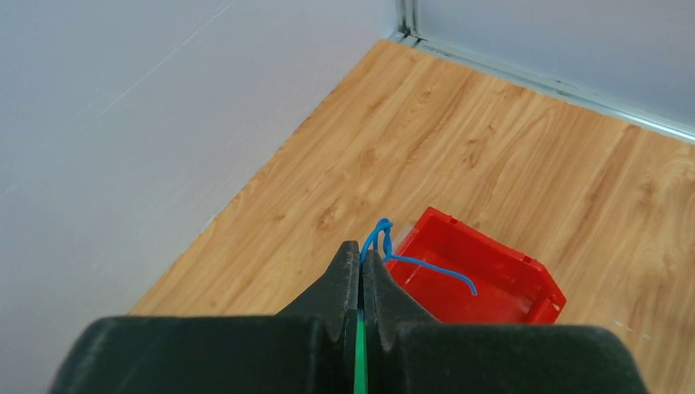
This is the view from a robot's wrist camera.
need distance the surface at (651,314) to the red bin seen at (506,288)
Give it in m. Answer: 0.158
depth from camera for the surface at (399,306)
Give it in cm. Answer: 8.8
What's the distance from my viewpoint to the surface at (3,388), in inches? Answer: 17.7
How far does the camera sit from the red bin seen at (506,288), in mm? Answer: 461
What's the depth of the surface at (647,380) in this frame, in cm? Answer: 38.9
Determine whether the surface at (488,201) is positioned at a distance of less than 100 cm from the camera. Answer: Yes.
